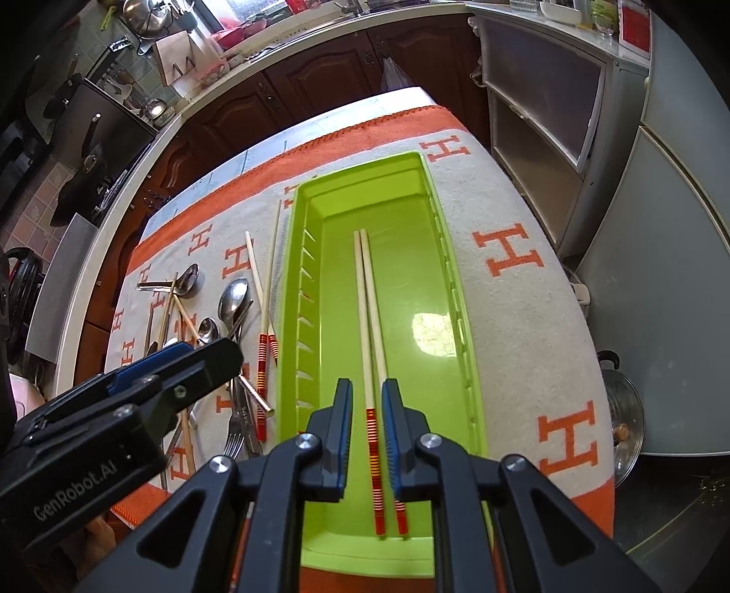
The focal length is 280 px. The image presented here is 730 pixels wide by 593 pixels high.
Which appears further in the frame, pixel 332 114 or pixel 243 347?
pixel 332 114

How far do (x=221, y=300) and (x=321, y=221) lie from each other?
0.435 feet

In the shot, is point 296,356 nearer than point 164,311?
Yes

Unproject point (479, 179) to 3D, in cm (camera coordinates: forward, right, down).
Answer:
(23.1, 10.9, -13.0)

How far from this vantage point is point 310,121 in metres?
0.397

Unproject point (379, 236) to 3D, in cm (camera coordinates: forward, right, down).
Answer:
(23.8, 1.2, -6.9)

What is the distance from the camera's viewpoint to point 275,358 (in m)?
0.221

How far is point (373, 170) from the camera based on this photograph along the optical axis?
0.223 m

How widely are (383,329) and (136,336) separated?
0.391m

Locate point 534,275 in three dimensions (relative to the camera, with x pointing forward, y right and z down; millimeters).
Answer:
(182, 127, -29)

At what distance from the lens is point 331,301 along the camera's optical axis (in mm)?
226

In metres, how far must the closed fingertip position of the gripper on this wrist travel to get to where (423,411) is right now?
0.063

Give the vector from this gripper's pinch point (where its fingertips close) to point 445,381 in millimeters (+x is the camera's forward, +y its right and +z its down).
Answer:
(46, 52, 8)

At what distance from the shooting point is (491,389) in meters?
0.164

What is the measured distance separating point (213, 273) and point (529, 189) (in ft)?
3.182

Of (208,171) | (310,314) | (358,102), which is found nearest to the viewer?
(310,314)

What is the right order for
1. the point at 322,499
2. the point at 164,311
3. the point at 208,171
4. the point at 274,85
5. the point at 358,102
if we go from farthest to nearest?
the point at 208,171 → the point at 274,85 → the point at 358,102 → the point at 164,311 → the point at 322,499

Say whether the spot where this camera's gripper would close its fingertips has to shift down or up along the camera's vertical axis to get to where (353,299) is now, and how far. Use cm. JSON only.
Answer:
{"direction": "up", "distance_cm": 4.8}

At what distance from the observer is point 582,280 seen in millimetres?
616

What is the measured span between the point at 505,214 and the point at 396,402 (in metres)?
0.194

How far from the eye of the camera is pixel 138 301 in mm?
363

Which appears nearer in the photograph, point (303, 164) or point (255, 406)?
point (255, 406)

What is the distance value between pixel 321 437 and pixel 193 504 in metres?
0.046

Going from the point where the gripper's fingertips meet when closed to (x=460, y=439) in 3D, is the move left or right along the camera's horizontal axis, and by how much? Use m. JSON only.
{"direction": "right", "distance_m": 0.059}

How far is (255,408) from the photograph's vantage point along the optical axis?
21.5 cm

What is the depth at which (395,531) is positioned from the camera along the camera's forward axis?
0.470ft

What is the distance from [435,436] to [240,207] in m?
0.374
